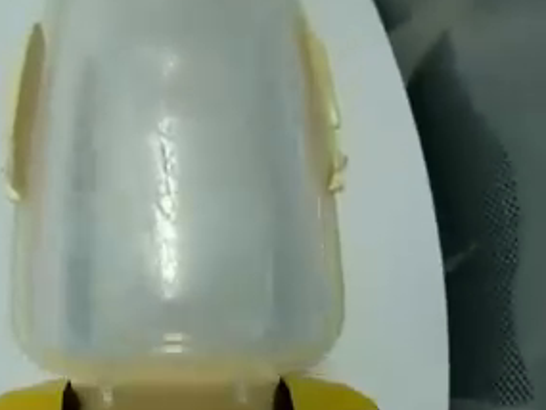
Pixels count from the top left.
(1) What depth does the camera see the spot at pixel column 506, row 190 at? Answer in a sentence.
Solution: From where the picture was taken, the spot at pixel column 506, row 190 is about 22.9 cm away.
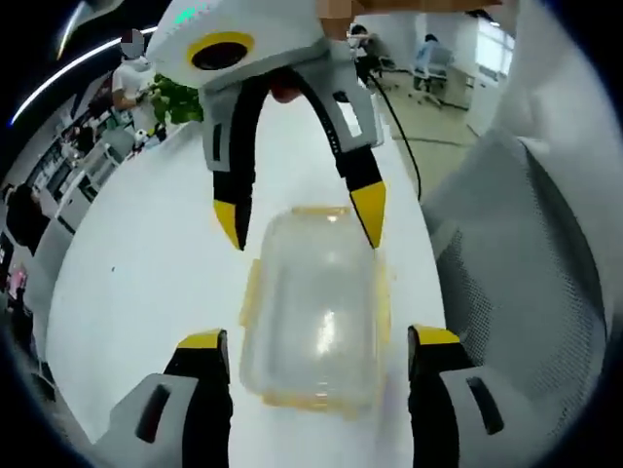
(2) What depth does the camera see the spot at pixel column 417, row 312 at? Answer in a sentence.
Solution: From where the picture was taken, the spot at pixel column 417, row 312 is about 20.8 cm away.
